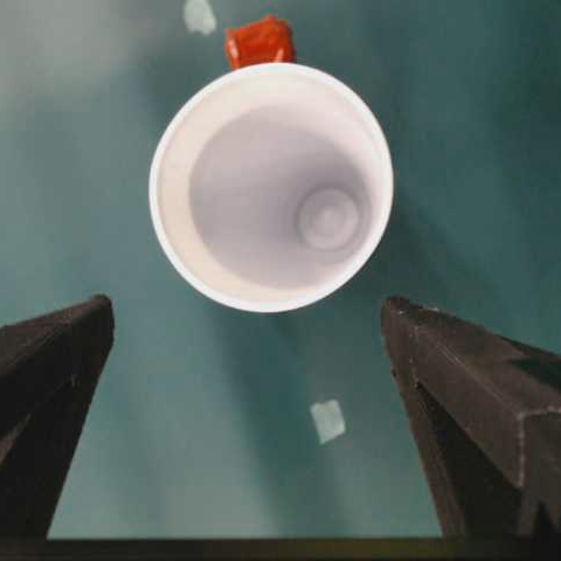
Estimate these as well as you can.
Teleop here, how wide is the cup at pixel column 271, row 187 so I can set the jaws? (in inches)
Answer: Best guess: 3.1 in.
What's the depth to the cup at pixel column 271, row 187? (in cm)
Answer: 28.7 cm, roughly.
